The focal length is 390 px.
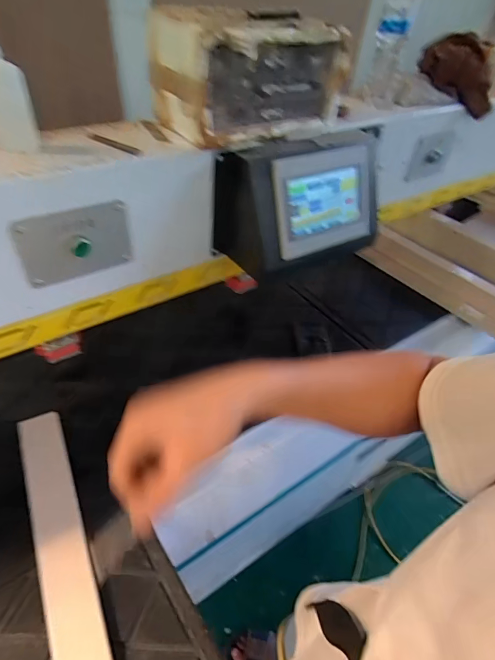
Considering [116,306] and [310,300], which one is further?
[310,300]

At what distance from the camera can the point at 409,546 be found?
1.422 metres

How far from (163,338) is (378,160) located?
0.611 metres

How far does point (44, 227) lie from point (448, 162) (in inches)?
36.85

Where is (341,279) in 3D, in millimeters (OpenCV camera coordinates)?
(284, -151, 1198)

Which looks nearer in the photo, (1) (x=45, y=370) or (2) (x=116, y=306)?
(2) (x=116, y=306)

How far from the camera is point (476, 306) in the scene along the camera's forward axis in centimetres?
108.9

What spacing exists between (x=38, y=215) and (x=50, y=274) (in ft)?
0.273

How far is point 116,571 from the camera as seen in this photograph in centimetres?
54.8

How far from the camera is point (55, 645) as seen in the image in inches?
18.28

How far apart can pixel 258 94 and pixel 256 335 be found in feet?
1.821

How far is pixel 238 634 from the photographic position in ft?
3.851

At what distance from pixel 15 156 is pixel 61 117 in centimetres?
122.0

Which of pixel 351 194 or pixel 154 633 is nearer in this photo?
pixel 154 633

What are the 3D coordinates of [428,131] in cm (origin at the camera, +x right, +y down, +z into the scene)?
(38.3, -41.8, 85.6)

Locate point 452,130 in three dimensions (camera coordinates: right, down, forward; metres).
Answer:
(0.459, -0.445, 0.908)

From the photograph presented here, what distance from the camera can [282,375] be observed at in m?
0.353

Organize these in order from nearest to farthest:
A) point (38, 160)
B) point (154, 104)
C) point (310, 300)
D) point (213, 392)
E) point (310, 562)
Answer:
point (213, 392), point (38, 160), point (154, 104), point (310, 300), point (310, 562)

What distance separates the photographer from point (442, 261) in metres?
1.170

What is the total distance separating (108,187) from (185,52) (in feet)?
0.604

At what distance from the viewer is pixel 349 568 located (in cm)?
136.2

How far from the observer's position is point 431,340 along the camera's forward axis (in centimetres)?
110.0

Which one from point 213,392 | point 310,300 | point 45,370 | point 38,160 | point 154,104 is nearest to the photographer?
point 213,392
